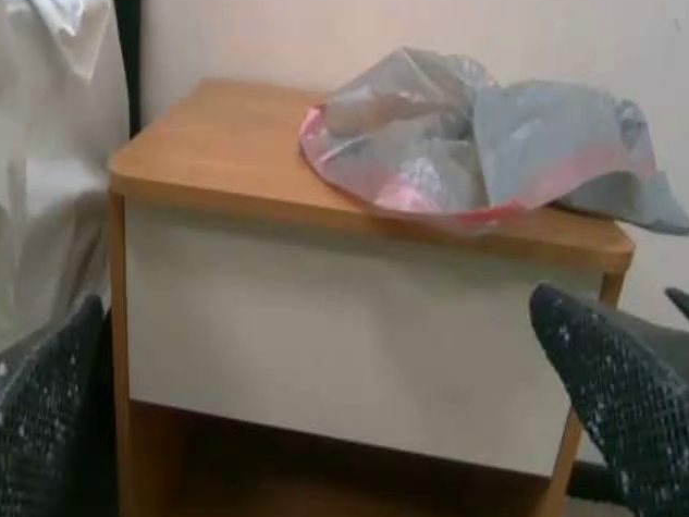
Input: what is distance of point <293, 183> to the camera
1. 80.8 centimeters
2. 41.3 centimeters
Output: 2
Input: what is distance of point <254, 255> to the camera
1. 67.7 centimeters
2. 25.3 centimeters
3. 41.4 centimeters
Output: 3
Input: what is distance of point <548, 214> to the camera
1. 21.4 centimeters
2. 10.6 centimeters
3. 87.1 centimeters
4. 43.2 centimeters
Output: 4
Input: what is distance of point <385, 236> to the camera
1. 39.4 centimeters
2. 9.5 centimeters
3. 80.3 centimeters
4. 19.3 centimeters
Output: 1
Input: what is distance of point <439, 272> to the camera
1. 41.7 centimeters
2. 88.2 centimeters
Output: 1
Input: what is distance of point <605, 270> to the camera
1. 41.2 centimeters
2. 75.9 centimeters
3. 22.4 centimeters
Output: 1
